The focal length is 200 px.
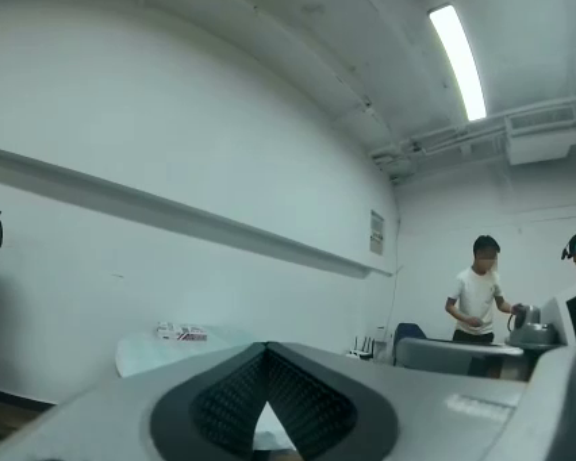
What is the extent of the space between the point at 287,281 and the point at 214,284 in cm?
68.1

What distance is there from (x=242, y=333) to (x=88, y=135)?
154.9 centimetres

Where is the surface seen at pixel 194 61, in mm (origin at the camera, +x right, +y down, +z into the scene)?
(-665, -1327, 1229)

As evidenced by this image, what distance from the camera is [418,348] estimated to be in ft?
0.492

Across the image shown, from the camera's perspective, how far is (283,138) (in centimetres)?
172.7

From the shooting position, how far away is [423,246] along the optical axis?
2.789m

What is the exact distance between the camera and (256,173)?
58.91 inches

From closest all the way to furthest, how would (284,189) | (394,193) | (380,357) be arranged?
(284,189)
(380,357)
(394,193)

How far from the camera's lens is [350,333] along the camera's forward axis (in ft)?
7.719

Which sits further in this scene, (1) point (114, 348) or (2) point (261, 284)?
(2) point (261, 284)

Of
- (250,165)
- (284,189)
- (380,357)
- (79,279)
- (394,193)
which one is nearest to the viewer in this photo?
(79,279)

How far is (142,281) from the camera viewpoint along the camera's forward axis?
1.024 metres

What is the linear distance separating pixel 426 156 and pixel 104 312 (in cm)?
381.4

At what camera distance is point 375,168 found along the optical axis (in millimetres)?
2889

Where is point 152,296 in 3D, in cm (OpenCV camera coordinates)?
(-83.2, 40.7, 104.5)

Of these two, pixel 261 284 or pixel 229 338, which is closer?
pixel 229 338

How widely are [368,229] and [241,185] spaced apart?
177.5cm

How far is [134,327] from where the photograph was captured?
937 mm

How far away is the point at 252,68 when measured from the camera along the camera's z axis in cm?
159.3

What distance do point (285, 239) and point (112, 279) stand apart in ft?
4.231

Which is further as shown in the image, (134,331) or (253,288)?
(253,288)

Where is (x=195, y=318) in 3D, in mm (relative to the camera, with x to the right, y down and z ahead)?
(-614, 594, 1203)

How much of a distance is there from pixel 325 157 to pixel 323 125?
0.416m
